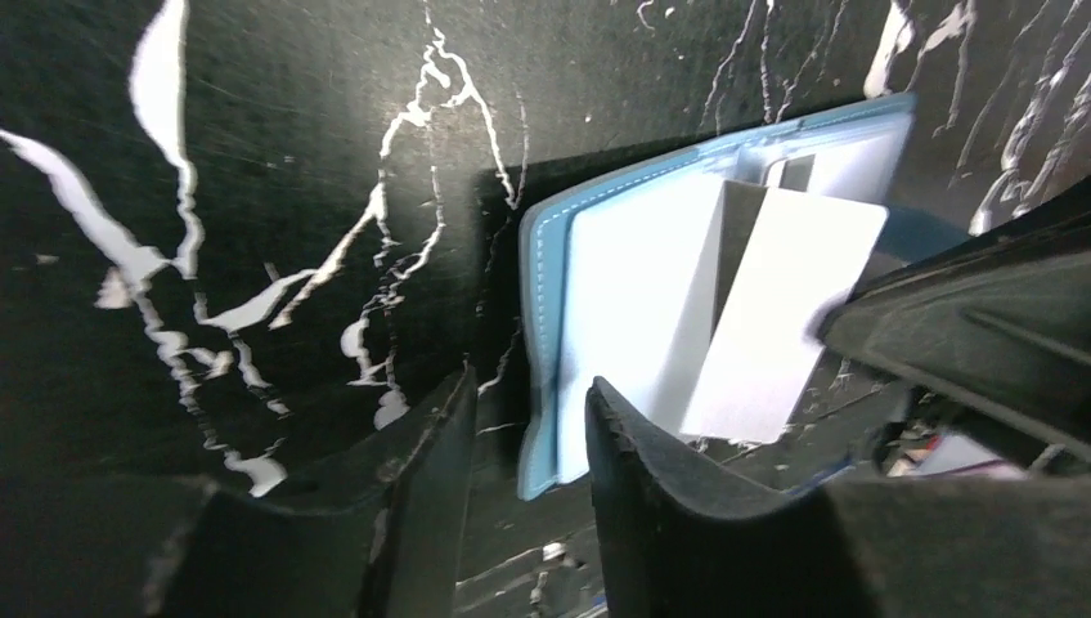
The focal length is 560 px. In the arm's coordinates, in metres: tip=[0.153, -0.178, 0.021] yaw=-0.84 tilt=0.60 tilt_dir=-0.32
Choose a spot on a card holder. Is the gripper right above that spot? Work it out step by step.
Card holder: pixel (847, 142)
Going straight down, the gripper lands at: (526, 380)
Error right in the image ≈ 0.111 m
Error up in the image ≈ 0.049 m
Image right, in the arm's axes = (cos(yaw), sin(yaw)) = (cos(-0.84), sin(-0.84)) = (0.667, -0.745)
Image up, in the arm's axes = (-sin(yaw), cos(yaw)) = (0.745, 0.667)
Move = error right × image right + error up × image up = 0.111 × (0.667, -0.745) + 0.049 × (0.745, 0.667) = (0.111, -0.050) m
Goal = tip + move = (0.153, -0.178) + (0.111, -0.050) = (0.264, -0.228) m
Length of the move = √(0.111² + (-0.050)²) = 0.122 m
Lined up (within 0.02 m)? 0.122 ≥ 0.02, so no
